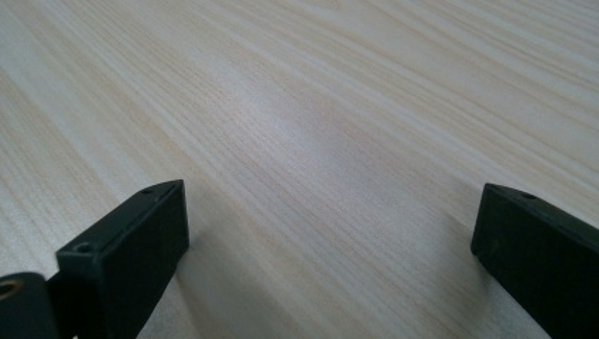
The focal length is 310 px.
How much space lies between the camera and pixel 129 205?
0.219 feet

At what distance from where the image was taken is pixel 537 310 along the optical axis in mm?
66

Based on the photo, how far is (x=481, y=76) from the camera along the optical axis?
0.13 metres

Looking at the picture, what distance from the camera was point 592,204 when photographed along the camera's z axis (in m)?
0.10

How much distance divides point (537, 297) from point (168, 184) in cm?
8.9

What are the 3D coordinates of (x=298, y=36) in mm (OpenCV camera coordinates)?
(0, -62, 143)

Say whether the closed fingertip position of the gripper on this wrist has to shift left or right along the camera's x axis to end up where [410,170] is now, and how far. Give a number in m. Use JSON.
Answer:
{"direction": "right", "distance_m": 0.031}

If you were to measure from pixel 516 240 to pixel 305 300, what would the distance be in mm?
57

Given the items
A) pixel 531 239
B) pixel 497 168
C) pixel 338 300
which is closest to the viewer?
pixel 531 239

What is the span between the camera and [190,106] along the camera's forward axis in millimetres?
124

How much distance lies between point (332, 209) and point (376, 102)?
5.0 centimetres

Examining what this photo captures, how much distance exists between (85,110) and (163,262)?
3.45 inches

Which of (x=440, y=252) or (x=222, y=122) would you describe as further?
(x=222, y=122)

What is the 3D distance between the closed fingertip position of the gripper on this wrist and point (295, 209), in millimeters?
15

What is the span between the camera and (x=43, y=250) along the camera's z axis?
0.10 m

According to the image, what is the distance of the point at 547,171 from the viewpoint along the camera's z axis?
0.11 metres

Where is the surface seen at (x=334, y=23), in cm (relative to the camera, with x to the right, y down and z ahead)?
(1.7, -7.0, 14.7)

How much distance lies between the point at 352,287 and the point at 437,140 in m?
0.06

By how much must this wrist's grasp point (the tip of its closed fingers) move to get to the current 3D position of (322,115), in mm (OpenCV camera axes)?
(1, -28, 10)

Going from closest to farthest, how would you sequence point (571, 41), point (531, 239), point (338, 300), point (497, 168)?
point (531, 239), point (338, 300), point (497, 168), point (571, 41)

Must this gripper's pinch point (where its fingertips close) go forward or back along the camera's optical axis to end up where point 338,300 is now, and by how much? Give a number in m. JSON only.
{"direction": "back", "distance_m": 0.021}

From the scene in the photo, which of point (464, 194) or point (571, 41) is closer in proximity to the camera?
point (464, 194)

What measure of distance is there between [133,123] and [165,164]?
0.081 feet

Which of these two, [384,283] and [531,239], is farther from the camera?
[384,283]

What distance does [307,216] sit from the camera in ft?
0.34

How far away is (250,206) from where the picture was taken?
0.10 meters

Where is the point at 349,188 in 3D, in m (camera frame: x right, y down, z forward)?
(0.018, 0.007, 0.108)
